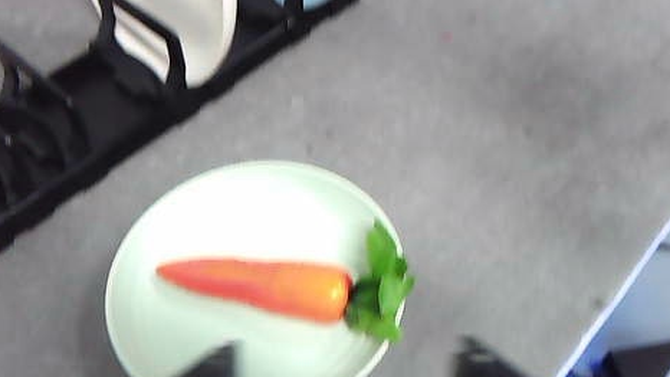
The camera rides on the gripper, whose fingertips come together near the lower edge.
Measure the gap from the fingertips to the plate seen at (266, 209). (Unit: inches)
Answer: 14.8
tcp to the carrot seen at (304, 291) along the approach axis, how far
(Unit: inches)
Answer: 11.4
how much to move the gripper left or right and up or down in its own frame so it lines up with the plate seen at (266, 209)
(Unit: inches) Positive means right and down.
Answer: [-2.5, 3.5]
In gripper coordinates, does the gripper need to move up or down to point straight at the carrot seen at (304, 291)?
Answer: down
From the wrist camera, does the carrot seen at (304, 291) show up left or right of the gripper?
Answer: left
